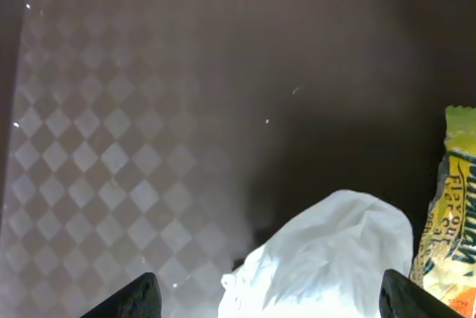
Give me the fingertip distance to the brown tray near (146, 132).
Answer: around 10.5 cm
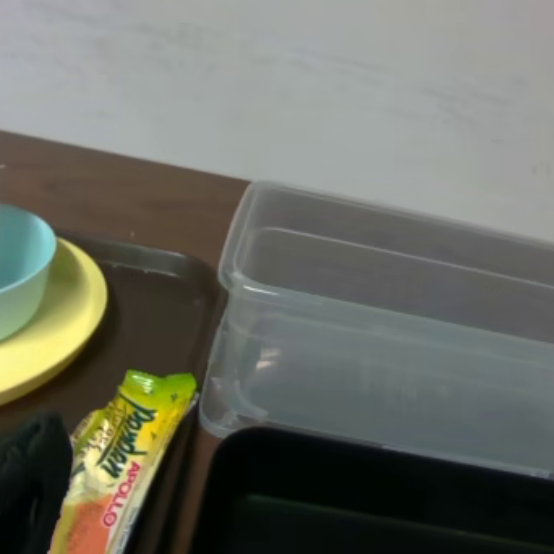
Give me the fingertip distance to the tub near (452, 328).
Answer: around 17.2 cm
